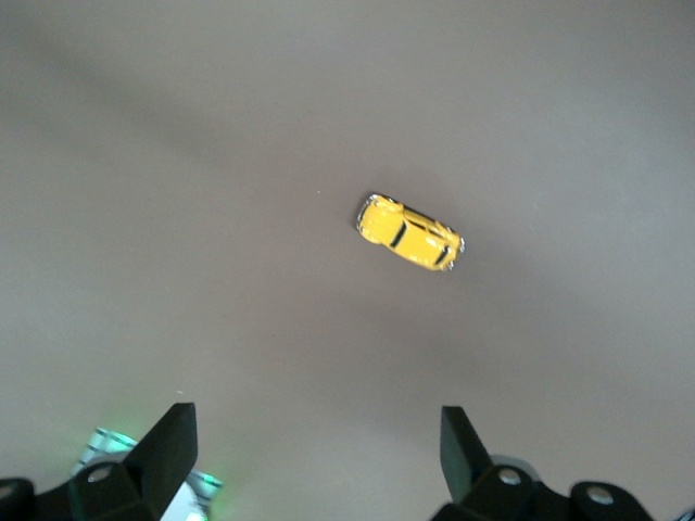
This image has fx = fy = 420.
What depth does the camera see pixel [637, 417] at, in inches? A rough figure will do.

21 inches

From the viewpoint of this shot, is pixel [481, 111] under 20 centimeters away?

no

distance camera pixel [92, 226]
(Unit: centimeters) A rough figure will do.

46 centimeters

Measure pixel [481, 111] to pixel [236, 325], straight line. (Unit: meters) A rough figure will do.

0.36 meters

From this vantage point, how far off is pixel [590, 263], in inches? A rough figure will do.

18 inches

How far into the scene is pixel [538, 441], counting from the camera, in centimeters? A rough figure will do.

56 centimeters

